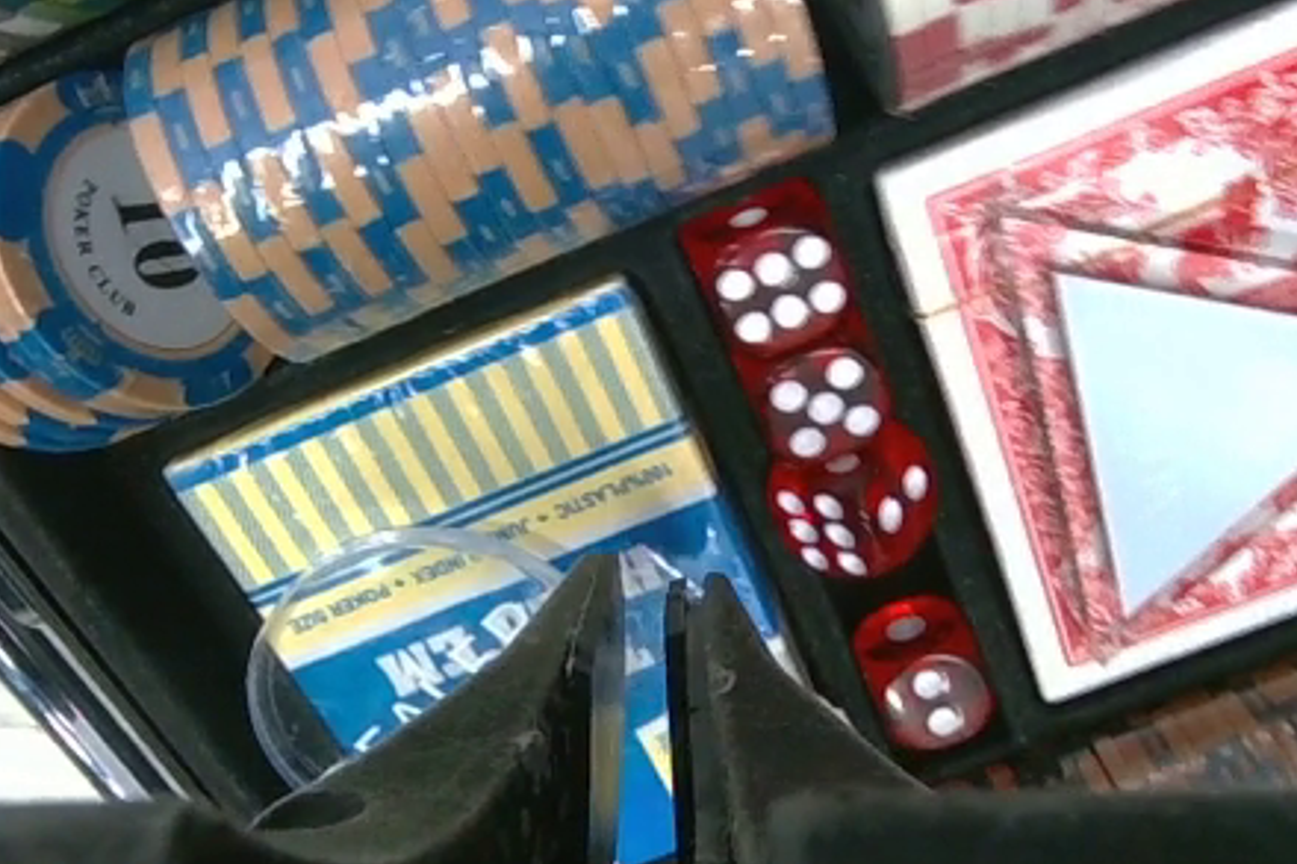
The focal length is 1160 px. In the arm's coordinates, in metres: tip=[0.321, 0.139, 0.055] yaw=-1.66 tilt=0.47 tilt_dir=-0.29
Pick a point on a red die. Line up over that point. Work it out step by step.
Red die: at (915, 650)
Where the gripper would land: (648, 552)
Gap right in the image ≈ 0.040 m
Gap up in the image ≈ -0.022 m
Image right, in the arm's axes = (cos(yaw), sin(yaw)) = (cos(-1.66), sin(-1.66)) = (-0.089, -0.996)
Image up, in the arm's axes = (-sin(yaw), cos(yaw)) = (0.996, -0.089)
Move = gap right × image right + gap up × image up = 0.040 × (-0.089, -0.996) + (-0.022) × (0.996, -0.089) = (-0.025, -0.038) m
New position = tip + move = (0.321, 0.139) + (-0.025, -0.038) = (0.296, 0.101) m
Length of the move = √((-0.025)² + (-0.038)²) = 0.045 m
Lined up before moving (within 0.02 m)? 0.045 ≥ 0.02, so no
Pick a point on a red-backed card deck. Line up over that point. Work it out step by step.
Red-backed card deck: at (1251, 143)
Where the gripper would land: (648, 552)
Gap right in the image ≈ 0.076 m
Gap up in the image ≈ 0.054 m
Image right, in the arm's axes = (cos(yaw), sin(yaw)) = (cos(-1.66), sin(-1.66)) = (-0.089, -0.996)
Image up, in the arm's axes = (-sin(yaw), cos(yaw)) = (0.996, -0.089)
Move = gap right × image right + gap up × image up = 0.076 × (-0.089, -0.996) + 0.054 × (0.996, -0.089) = (0.047, -0.081) m
New position = tip + move = (0.321, 0.139) + (0.047, -0.081) = (0.368, 0.058) m
Length of the move = √(0.047² + (-0.081)²) = 0.094 m
Lined up before moving (within 0.02 m)? 0.094 ≥ 0.02, so no
